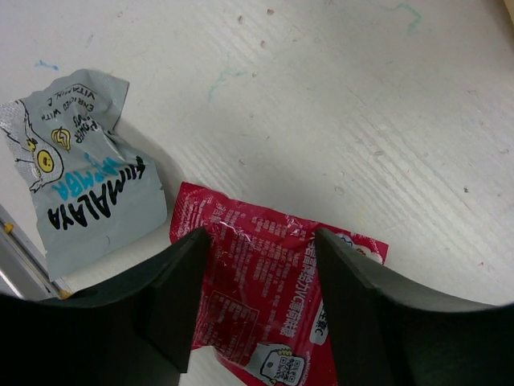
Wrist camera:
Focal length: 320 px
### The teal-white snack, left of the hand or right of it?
left

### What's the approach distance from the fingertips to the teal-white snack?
1.0 in

